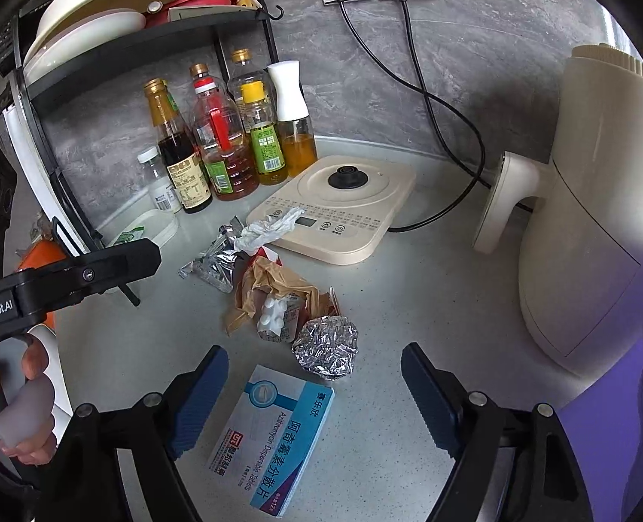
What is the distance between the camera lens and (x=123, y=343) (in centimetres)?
23.6

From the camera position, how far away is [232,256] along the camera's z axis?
0.267 m

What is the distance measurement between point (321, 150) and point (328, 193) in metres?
0.155

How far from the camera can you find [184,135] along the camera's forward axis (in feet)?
1.126

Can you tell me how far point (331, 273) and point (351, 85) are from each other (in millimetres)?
300

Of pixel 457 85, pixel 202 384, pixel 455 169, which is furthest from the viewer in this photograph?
pixel 455 169

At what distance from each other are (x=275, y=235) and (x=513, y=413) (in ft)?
0.770

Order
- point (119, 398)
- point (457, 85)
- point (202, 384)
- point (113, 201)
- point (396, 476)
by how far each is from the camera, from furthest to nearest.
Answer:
1. point (113, 201)
2. point (457, 85)
3. point (119, 398)
4. point (396, 476)
5. point (202, 384)

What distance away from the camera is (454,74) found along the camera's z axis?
247mm

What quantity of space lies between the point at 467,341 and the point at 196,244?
353mm

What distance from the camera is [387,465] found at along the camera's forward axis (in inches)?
5.40

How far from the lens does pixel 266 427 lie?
0.149 metres

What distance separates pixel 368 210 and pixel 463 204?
0.146 meters

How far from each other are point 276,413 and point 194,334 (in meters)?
0.131

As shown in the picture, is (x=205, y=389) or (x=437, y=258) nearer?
(x=205, y=389)

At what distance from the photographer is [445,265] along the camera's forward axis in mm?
257

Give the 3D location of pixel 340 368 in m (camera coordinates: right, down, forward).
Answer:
(0.014, 0.076, 0.177)

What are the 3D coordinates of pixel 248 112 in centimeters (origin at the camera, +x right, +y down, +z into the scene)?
(-11.3, -23.5, 35.7)

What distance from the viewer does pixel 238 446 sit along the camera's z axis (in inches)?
5.52

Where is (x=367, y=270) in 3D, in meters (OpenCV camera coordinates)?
(0.048, 0.009, 0.269)

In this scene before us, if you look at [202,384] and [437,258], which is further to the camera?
[437,258]

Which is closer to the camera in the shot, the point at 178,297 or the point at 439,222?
the point at 178,297

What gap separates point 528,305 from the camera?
0.180 metres
